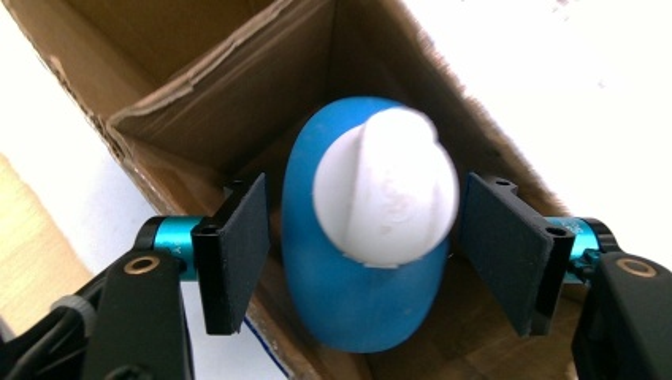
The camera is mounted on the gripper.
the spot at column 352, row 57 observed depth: 161 mm
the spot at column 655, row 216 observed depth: 280 mm
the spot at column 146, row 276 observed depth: 65 mm
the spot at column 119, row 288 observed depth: 61 mm
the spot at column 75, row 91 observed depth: 106 mm
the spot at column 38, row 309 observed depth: 252 mm
